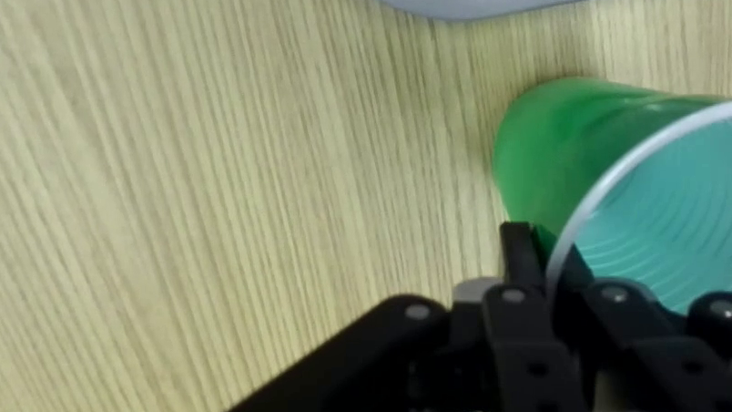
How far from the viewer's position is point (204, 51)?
243 millimetres

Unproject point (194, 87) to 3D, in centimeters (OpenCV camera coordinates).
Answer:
(-6.3, -4.4, 24.8)

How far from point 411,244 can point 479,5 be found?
102 millimetres

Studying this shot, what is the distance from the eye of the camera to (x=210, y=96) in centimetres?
25.0

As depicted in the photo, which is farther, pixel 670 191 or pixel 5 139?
pixel 5 139

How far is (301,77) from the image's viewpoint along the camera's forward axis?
24.8cm

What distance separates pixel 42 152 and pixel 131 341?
8.7 centimetres

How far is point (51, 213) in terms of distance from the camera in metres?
0.266

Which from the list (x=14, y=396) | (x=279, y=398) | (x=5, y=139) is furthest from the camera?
(x=14, y=396)

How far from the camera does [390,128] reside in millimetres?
257

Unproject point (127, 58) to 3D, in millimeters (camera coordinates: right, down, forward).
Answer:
(-85, -53, 243)

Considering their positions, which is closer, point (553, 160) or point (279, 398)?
point (279, 398)

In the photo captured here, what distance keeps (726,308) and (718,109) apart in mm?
42

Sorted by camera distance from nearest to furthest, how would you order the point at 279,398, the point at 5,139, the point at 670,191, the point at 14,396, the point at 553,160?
the point at 279,398 < the point at 553,160 < the point at 670,191 < the point at 5,139 < the point at 14,396

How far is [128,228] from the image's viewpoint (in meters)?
0.270

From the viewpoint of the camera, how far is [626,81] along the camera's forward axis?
0.252m

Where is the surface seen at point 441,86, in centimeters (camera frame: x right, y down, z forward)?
(2.9, -4.6, 25.1)

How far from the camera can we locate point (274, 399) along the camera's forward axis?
0.323ft

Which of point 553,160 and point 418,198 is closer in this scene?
point 553,160

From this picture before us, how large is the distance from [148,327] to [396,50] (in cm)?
15.6

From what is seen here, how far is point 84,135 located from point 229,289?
0.082m

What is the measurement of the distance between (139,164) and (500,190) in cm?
13.7

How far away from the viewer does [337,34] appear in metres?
0.242
